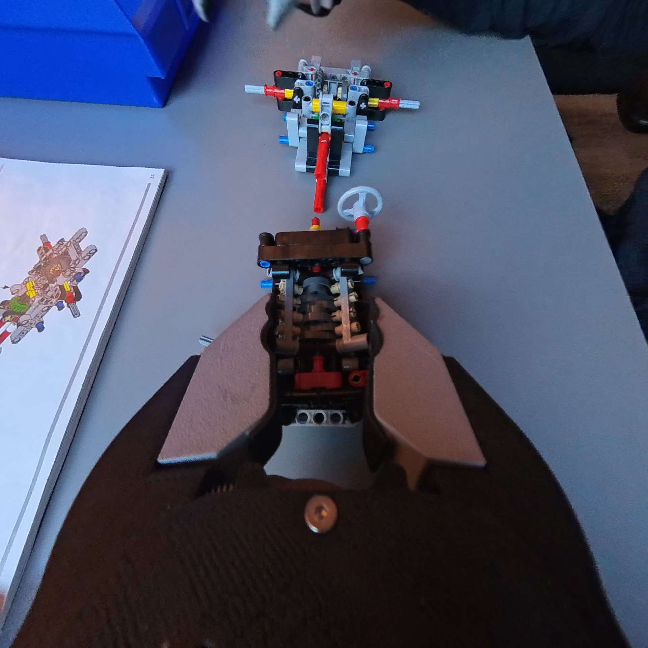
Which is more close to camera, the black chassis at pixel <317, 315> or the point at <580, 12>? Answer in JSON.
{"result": "black chassis at pixel <317, 315>"}
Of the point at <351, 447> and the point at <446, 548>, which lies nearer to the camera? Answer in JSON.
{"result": "point at <446, 548>"}
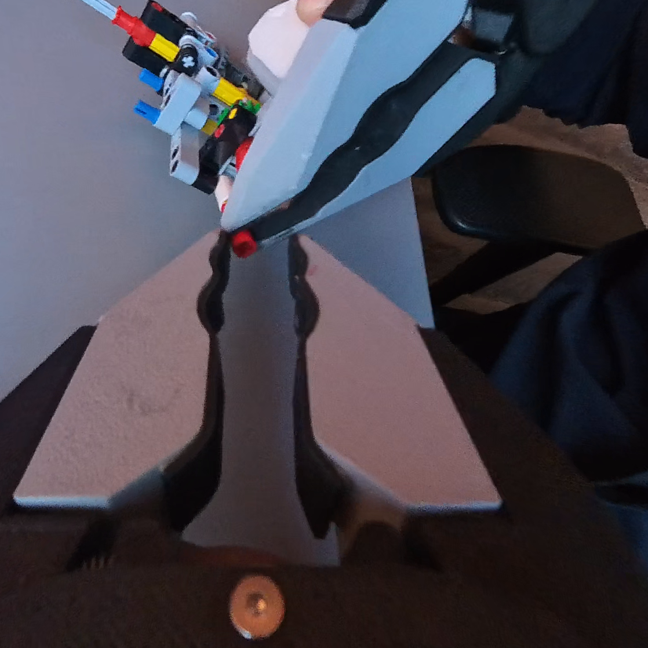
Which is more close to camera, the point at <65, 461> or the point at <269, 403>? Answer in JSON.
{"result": "point at <65, 461>"}
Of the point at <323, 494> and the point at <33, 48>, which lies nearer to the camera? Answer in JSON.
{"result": "point at <323, 494>"}
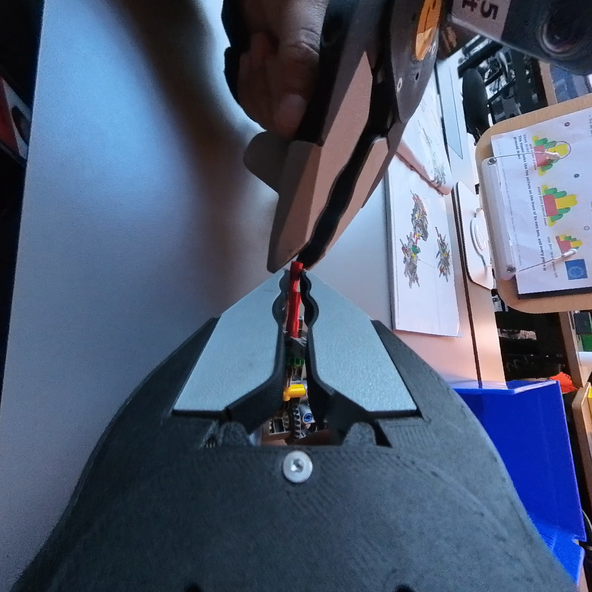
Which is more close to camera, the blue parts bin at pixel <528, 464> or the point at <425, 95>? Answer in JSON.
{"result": "blue parts bin at pixel <528, 464>"}
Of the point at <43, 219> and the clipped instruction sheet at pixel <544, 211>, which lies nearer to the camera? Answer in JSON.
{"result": "point at <43, 219>"}
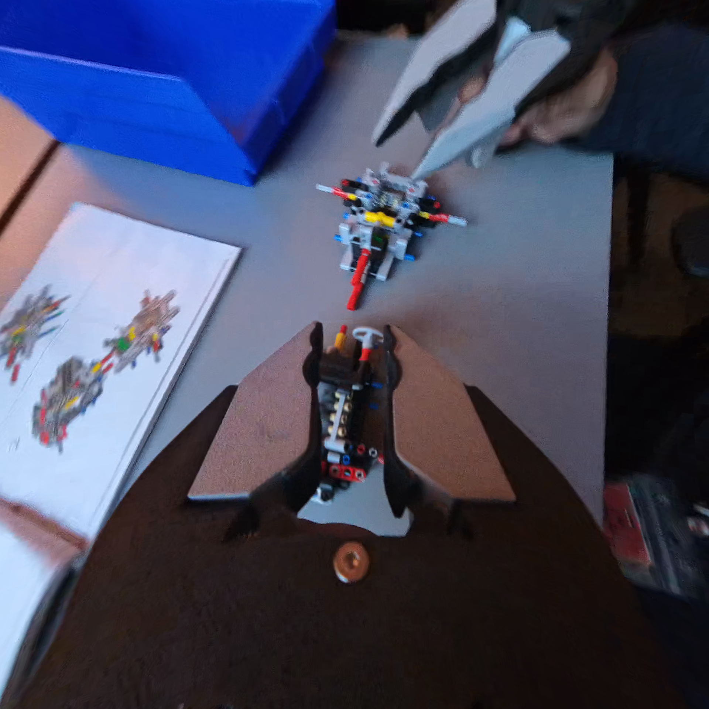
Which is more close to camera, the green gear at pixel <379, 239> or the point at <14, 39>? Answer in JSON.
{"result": "green gear at pixel <379, 239>"}
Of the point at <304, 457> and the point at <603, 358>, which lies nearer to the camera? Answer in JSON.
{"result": "point at <304, 457>"}
